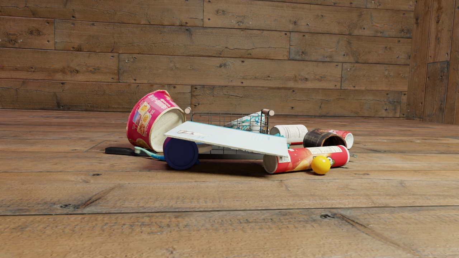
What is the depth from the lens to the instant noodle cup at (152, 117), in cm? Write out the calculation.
Opposite edges: (168, 93), (130, 143)
Physical size across the view ≈ 17.9 cm
Size in pixels = √((168 − 130)² + (143 − 93)²) = 63 px
Focal length ≈ 330 px
Distance from the camera = focal length × physical size ÷ size in pixels = 330 × 17.9 ÷ 63 = 93.8 cm
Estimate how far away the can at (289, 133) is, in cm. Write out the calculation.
Opposite edges: (269, 132), (308, 131)
Physical size across the view ≈ 13.6 cm
Size in pixels = √((308 − 269)² + (132 − 131)²) = 39 px
Distance from the camera = focal length × physical size ÷ size in pixels = 330 × 13.6 ÷ 39 = 115.1 cm
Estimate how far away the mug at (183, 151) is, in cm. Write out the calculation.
Opposite edges: (163, 152), (199, 152)
Physical size across the view ≈ 8.2 cm
Size in pixels = 199 − 163 = 36 px
Distance from the camera = focal length × physical size ÷ size in pixels = 330 × 8.2 ÷ 36 = 75.2 cm
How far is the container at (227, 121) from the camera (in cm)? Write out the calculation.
Opposite edges: (185, 111), (274, 113)
Physical size across the view ≈ 25.0 cm
Size in pixels = √((274 − 185)² + (113 − 111)²) = 89 px
Distance from the camera = focal length × physical size ÷ size in pixels = 330 × 25.0 ÷ 89 = 92.7 cm
